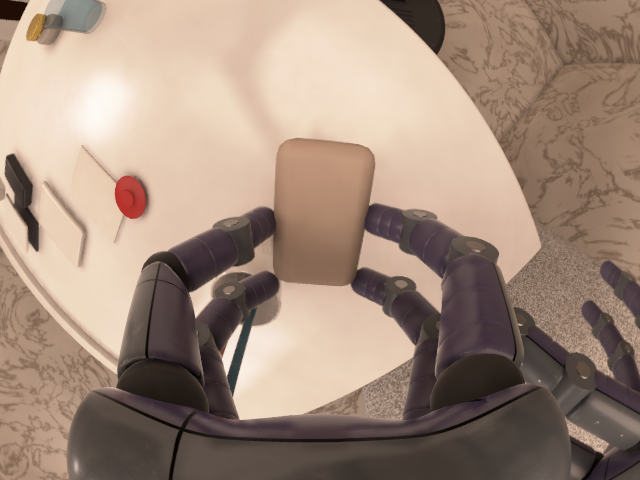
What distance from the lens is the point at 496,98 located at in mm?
933

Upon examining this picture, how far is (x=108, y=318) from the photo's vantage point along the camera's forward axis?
38.0 cm

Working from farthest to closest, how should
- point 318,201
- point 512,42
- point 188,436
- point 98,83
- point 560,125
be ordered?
point 512,42 > point 560,125 > point 98,83 > point 318,201 > point 188,436

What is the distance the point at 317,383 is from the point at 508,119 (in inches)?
61.04

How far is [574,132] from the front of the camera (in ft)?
1.892

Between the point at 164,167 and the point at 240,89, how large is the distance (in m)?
0.136

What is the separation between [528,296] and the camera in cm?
44.3

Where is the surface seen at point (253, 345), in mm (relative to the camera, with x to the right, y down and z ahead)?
(-116, 184, 388)

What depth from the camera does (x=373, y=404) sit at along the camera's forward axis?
1.978 ft

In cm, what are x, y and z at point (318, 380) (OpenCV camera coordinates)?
(-0.3, 28.3, 43.6)

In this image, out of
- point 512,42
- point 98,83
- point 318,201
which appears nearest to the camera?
point 318,201

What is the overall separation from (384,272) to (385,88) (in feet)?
0.765

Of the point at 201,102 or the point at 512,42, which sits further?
the point at 512,42

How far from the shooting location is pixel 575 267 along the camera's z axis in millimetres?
356

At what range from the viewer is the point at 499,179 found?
0.266 m

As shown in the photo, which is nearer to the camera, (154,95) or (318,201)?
(318,201)

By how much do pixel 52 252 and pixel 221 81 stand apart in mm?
540

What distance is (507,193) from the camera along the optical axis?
0.274 m

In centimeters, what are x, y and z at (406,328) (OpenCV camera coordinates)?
(4.6, 4.7, 11.7)

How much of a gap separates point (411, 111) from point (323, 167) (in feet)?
0.616

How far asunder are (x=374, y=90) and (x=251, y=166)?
16.2 centimetres

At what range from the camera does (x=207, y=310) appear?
12.0cm

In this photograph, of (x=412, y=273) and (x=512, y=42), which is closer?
(x=412, y=273)
